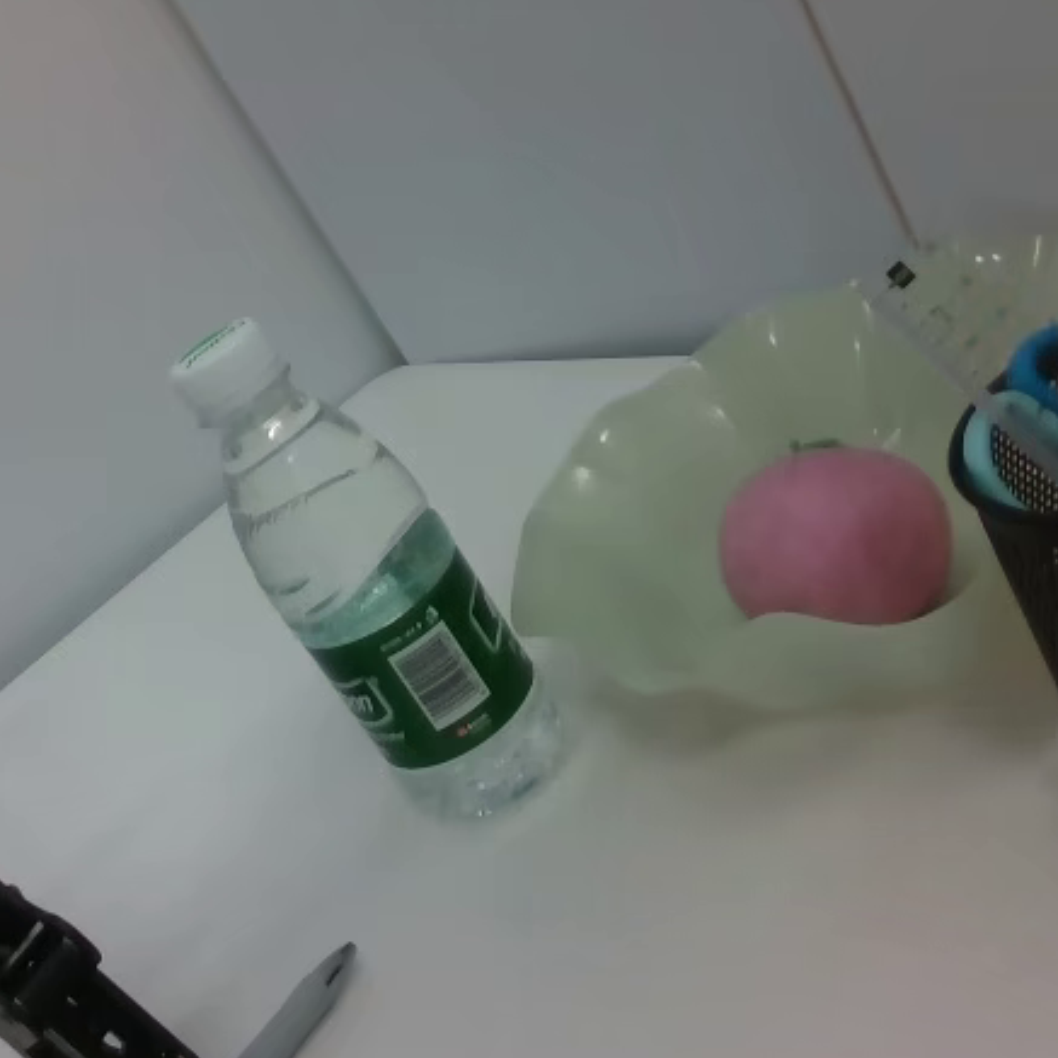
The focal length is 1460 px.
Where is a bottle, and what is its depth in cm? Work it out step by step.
Location: (357, 562)
Opposite edges: (209, 339), (514, 797)
Span in the image = √((514 − 209)² + (797 − 339)²) = 550 px
True span ≈ 17.6 cm
Depth = focal length × true span ÷ span in the image = 1460 × 17.6 ÷ 550 = 46.7 cm
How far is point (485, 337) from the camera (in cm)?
83.9
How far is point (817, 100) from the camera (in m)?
0.559
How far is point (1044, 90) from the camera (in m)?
0.483
